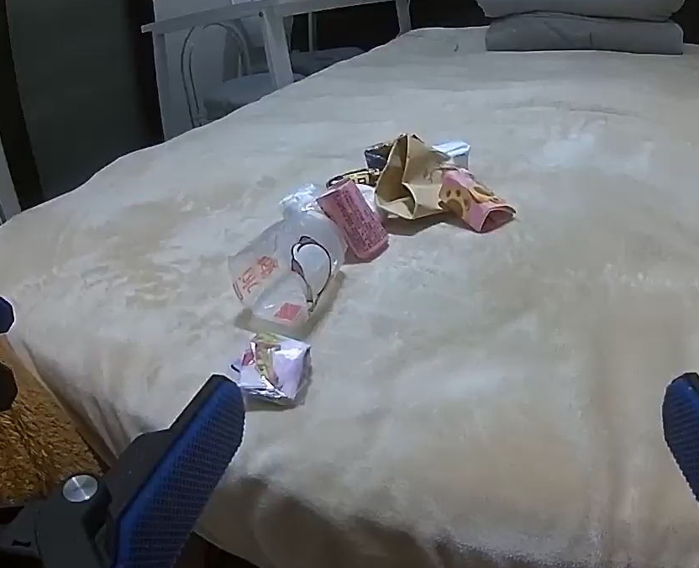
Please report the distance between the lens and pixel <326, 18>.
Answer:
219.1 centimeters
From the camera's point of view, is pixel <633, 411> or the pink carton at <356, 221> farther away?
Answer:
the pink carton at <356, 221>
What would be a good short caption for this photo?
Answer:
Crumpled litter awaiting a gripper
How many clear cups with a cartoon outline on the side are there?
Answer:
One
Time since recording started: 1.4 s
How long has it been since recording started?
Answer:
It has been 1.4 seconds since recording started.
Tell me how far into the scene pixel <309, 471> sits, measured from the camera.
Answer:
29.1 centimeters
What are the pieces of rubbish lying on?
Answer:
They are lying on a bed with a soft, cream-coloured cover.
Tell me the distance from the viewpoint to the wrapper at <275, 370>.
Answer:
32.8 centimeters
